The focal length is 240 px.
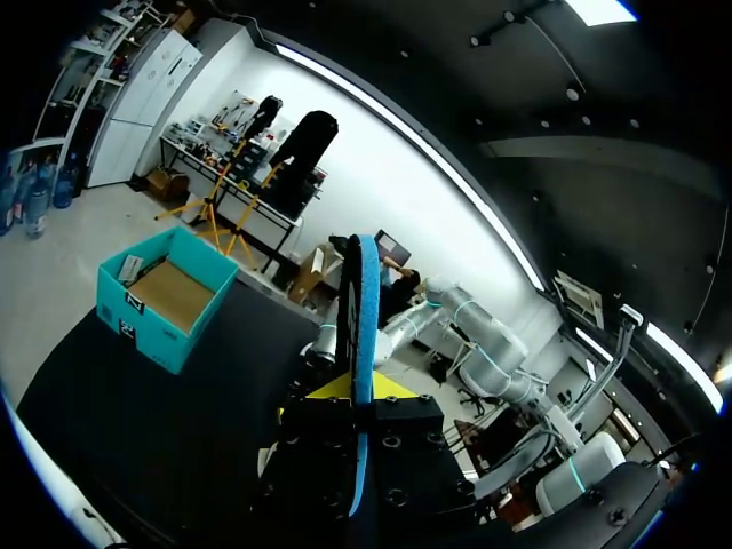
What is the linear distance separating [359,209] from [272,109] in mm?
1704

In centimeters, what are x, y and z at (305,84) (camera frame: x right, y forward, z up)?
(-77.2, 235.9, 260.9)

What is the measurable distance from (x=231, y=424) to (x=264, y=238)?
10.102 ft

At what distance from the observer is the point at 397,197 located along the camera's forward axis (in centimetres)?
310.9

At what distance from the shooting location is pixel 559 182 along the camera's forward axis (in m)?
2.122

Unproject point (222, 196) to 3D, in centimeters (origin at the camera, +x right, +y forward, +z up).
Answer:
(-199.1, 283.5, 118.4)

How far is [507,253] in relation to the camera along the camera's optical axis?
367.5 centimetres

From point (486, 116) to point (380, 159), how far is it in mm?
1550

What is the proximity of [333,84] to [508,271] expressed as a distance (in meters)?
4.134

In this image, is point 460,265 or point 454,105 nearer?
point 454,105

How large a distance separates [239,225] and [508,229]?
11.571 feet

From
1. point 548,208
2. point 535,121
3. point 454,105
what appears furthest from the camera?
point 548,208

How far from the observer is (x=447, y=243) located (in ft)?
11.317

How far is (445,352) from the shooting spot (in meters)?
4.341

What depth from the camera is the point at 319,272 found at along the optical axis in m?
2.658

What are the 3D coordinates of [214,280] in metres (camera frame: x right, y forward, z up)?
(-0.530, 0.740, -0.002)

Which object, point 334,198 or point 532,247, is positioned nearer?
point 334,198

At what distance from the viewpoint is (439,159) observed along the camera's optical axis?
2.694 metres

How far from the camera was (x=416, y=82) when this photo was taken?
219.5 cm

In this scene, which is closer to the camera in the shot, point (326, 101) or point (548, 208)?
point (326, 101)

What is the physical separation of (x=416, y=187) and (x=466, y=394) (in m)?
3.487

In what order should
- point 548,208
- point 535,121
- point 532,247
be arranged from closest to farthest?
point 535,121 → point 548,208 → point 532,247

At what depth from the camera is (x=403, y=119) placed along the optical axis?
235.7 cm
